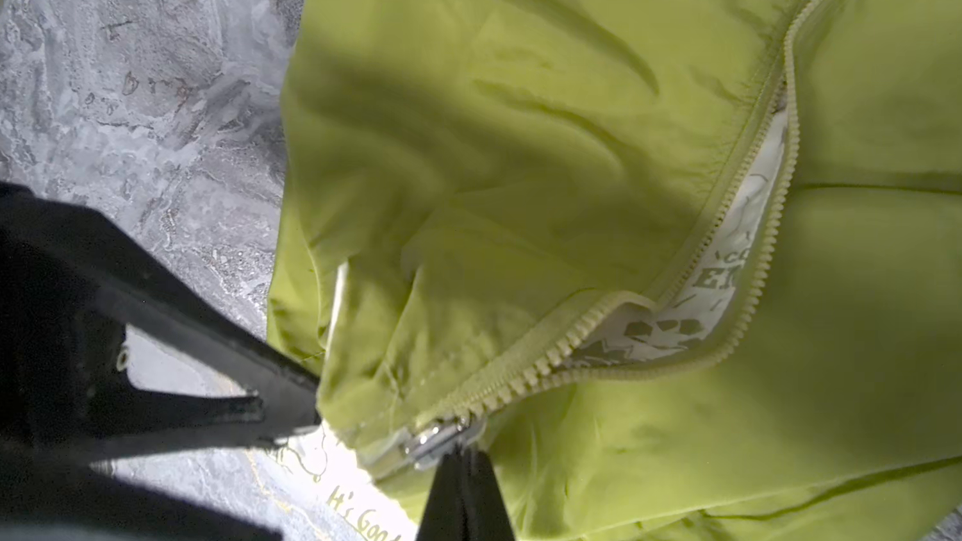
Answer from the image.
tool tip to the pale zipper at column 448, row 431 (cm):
0.9
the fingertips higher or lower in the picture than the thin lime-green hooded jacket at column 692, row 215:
lower
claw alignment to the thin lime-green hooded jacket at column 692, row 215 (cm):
right 11.3, up 0.0
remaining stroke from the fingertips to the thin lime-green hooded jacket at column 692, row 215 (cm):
12.7
